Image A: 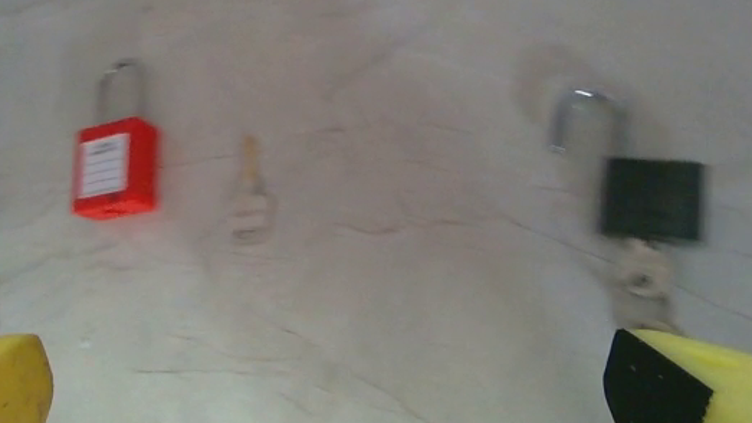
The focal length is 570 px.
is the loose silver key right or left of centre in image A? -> Left.
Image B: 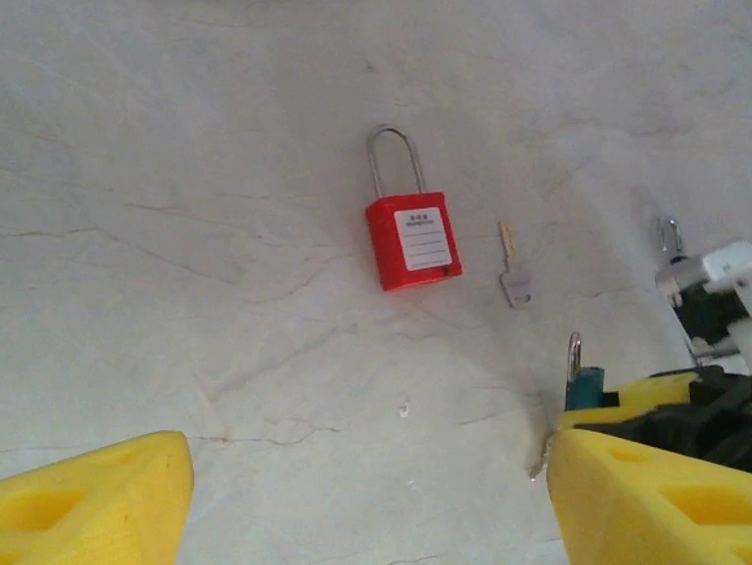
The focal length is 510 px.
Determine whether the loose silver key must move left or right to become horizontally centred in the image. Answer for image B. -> Left.
